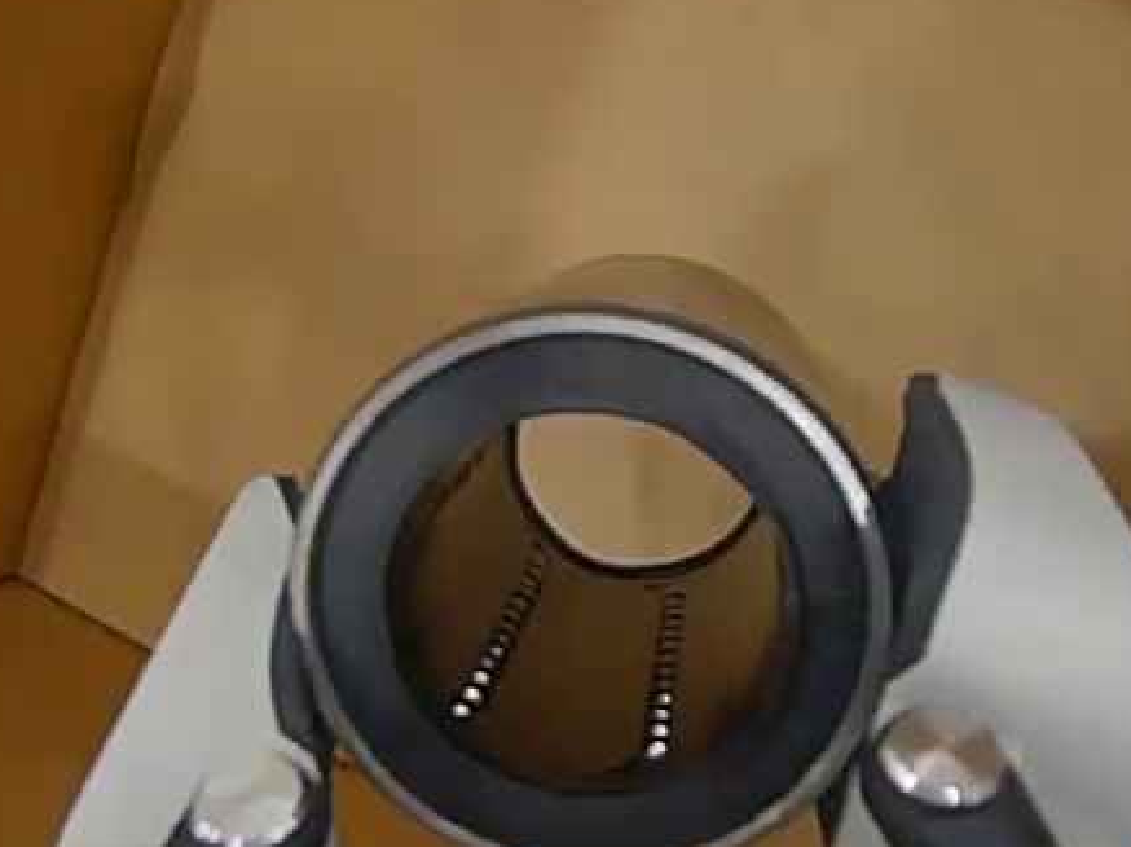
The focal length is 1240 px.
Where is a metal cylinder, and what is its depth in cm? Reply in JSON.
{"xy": [591, 604], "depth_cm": 14.3}
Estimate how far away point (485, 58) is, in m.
0.247
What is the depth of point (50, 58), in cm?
24.0
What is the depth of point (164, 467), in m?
0.286
